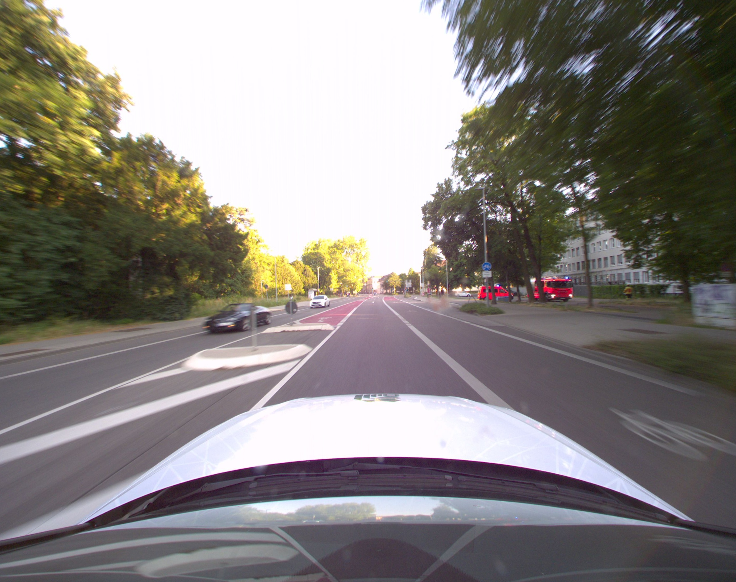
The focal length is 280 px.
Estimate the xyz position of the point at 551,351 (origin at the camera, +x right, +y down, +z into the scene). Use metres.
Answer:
(4.50, 1.55, 6.93)

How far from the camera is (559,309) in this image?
17.5 meters

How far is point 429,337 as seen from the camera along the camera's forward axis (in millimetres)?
9307

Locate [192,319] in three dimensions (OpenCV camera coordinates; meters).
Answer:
(-12.94, 2.13, 19.72)

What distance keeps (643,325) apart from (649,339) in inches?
249

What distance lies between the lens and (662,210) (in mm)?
4921

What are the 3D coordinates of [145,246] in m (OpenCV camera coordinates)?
(-11.38, -2.13, 13.78)

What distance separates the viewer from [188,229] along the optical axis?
15.1 metres

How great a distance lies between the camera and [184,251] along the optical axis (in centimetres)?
1441

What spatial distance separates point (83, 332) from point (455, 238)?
24890 millimetres

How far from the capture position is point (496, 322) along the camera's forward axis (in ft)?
46.6

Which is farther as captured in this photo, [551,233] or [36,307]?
[551,233]

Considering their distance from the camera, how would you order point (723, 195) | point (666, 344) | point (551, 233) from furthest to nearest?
point (551, 233)
point (723, 195)
point (666, 344)

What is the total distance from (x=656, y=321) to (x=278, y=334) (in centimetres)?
1503

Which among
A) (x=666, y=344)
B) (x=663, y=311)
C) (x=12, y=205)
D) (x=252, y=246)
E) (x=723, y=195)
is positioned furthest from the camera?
(x=252, y=246)

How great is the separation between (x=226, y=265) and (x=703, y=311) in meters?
22.8

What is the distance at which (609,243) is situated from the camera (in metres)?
50.5

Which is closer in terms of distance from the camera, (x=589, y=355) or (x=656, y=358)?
(x=656, y=358)

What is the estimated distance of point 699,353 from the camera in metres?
4.67

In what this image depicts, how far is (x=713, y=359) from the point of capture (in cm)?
439

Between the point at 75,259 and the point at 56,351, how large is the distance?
19.5ft

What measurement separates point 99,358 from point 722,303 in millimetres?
19351
